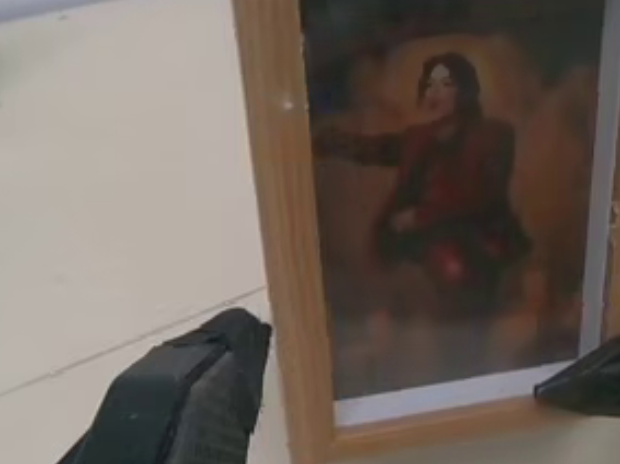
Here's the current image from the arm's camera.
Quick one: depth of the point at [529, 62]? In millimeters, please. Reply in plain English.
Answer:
The camera is 227 mm from the point at [529, 62].
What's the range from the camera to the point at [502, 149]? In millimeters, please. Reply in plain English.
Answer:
238 mm or so.
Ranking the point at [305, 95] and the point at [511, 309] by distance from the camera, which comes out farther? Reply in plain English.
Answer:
The point at [511, 309] is farther.
